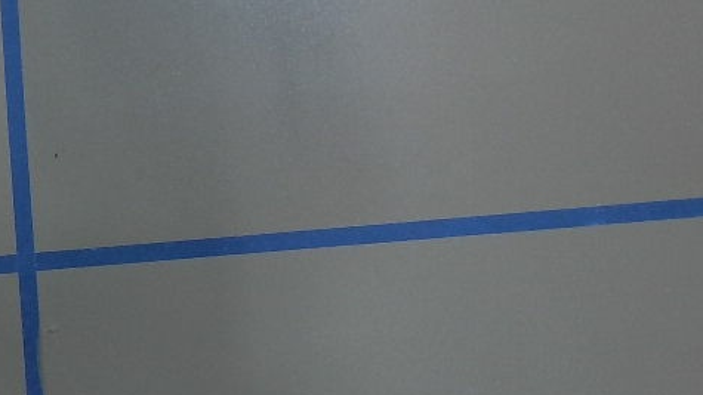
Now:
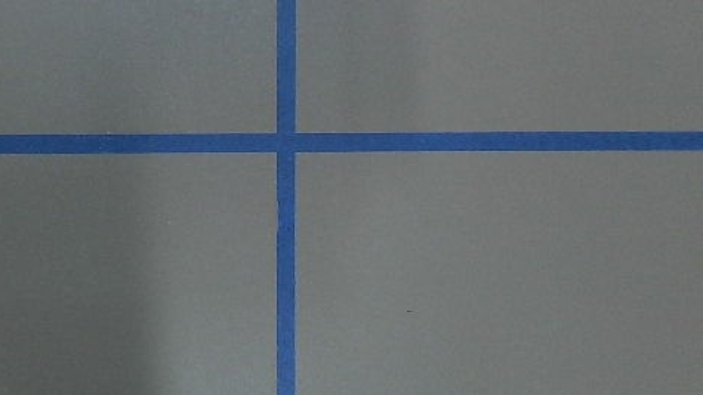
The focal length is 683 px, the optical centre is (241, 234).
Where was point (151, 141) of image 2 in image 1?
[637, 208]
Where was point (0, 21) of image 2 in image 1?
[478, 103]
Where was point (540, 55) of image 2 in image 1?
out of view
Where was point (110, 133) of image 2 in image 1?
[595, 204]
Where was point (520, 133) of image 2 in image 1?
out of view
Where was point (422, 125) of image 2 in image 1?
out of view
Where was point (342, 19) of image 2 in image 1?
out of view
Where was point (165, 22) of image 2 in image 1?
[642, 91]
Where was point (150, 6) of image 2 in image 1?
[626, 76]
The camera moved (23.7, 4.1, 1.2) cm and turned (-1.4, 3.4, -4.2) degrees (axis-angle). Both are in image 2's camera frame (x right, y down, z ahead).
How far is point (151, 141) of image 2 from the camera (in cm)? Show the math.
In image 1: (637, 208)
Lens distortion: small
Without the rotation = (637, 208) rotated by (1.4, -3.4, 4.2) degrees = (586, 219)
Parallax in x = 586 - 151 = 435 px
Pixels from centre = 586 - 241 = 345 px
Depth = (focal length * move right - pixels from centre * move ahead) / parallax = (683 * 23.7 - 345 * 1.2) / 435 = (16187.1 - 414) / 435 = 15773.1 / 435 = 36.3 cm
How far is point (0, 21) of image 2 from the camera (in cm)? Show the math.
In image 1: (478, 103)
Lens distortion: small
Without the rotation = (478, 103) rotated by (1.4, -3.4, 4.2) degrees = (444, 104)
Parallax in x = 444 - 0 = 444 px
Pixels from centre = 444 - 241 = 203 px
Depth = (focal length * move right - pixels from centre * move ahead) / parallax = (683 * 23.7 - 203 * 1.2) / 444 = (16187.1 - 243.6) / 444 = 15943.5 / 444 = 35.9 cm
